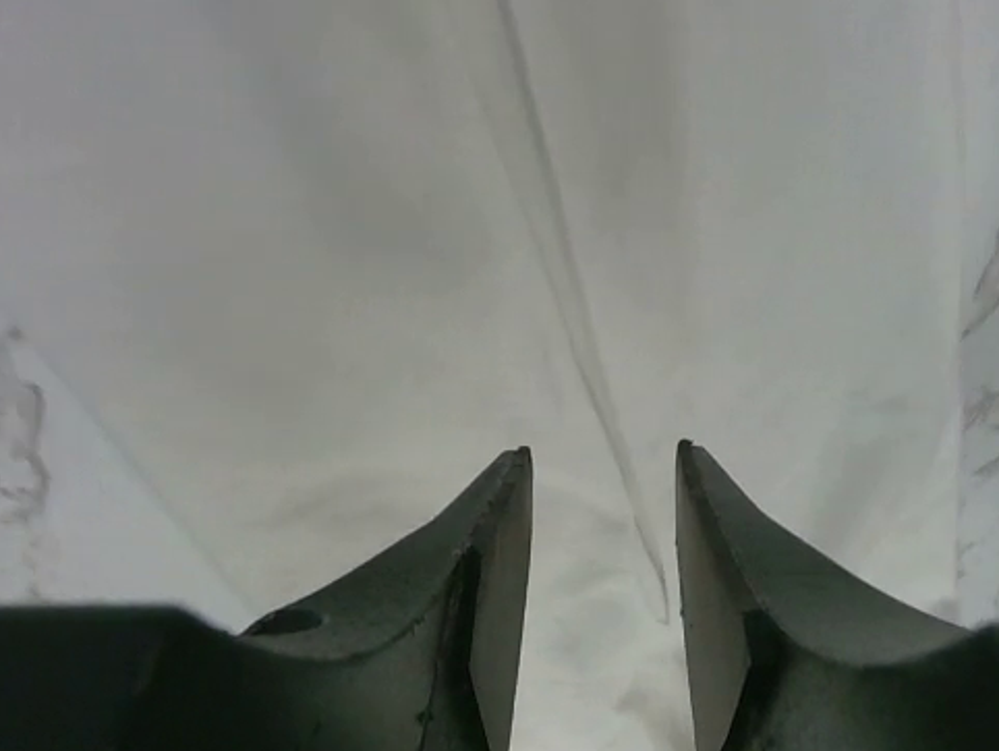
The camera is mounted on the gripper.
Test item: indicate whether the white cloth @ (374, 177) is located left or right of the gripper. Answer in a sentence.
Relative to the end effector, the white cloth @ (374, 177) falls on the left.

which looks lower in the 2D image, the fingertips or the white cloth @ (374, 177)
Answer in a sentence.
The fingertips are lower in the 2D image.

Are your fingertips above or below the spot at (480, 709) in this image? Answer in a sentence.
In the image, the fingertips are above the spot at (480, 709).

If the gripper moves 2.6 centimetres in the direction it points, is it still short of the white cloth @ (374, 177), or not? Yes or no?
yes

